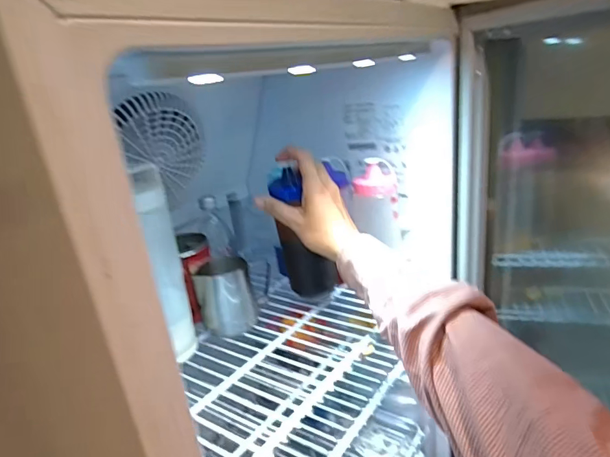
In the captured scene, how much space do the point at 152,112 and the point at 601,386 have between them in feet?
3.095

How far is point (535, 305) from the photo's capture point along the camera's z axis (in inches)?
29.63

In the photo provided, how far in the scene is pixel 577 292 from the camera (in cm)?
79.5

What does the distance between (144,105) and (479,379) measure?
1.569 ft

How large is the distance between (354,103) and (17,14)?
20.55 inches

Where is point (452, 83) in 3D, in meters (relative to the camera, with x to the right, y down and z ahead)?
(0.190, -0.186, 0.560)

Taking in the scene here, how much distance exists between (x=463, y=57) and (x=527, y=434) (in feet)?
1.435

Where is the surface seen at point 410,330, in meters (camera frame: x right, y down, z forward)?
(0.093, 0.090, 0.380)

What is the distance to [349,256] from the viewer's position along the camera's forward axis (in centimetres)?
48.2

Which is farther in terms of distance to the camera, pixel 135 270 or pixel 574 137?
pixel 574 137

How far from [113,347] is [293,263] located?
41.2cm

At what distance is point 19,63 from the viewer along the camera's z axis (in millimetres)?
179

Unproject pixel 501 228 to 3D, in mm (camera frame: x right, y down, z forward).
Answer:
(278, -1, 608)

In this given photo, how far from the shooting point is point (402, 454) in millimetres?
751

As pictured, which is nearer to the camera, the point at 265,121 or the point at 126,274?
the point at 126,274

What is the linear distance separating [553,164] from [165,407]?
654mm

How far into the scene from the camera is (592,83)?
2.240 feet

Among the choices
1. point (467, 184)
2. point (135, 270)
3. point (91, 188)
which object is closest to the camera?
point (91, 188)

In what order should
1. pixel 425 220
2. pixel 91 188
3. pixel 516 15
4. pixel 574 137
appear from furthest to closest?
pixel 574 137 > pixel 425 220 > pixel 516 15 > pixel 91 188

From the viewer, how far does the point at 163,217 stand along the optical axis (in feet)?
1.708

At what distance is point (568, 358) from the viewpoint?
0.887 meters

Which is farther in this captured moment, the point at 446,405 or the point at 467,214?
the point at 467,214

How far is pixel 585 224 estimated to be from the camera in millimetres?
661
